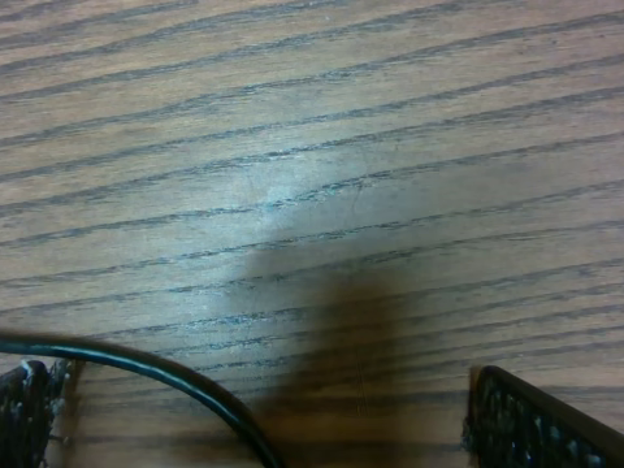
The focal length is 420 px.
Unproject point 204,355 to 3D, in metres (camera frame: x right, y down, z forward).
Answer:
(-0.026, 0.030, 0.101)

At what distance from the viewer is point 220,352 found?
0.102m

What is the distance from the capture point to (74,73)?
0.350 feet

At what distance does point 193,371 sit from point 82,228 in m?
0.046

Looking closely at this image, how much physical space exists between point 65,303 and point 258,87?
0.243 feet

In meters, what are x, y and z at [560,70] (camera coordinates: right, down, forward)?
(0.061, -0.041, 0.111)

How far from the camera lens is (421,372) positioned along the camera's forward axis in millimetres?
103

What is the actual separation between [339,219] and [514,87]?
0.179 feet

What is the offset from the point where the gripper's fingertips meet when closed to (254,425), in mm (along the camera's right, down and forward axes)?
(-4, 12, 6)

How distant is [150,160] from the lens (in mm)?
105

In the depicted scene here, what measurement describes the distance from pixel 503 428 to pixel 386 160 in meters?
0.063

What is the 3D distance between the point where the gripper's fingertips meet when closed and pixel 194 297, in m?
0.028

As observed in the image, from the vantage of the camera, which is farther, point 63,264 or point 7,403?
point 63,264

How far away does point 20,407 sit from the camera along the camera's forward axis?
7.8 centimetres

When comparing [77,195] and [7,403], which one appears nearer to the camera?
[7,403]

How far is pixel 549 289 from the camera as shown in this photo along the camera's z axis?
0.347 feet

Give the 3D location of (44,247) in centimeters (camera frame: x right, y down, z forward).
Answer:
(-6.9, 0.4, 10.2)

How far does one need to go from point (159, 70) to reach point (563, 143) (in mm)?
104

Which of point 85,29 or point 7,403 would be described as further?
point 85,29

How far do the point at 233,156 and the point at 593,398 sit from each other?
0.103 m

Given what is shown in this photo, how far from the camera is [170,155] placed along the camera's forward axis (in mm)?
106

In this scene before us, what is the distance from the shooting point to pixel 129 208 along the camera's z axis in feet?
0.341

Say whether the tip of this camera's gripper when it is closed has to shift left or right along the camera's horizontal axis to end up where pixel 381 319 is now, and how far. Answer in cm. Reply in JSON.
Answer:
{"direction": "right", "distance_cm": 2.6}

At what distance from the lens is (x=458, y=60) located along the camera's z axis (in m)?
0.110
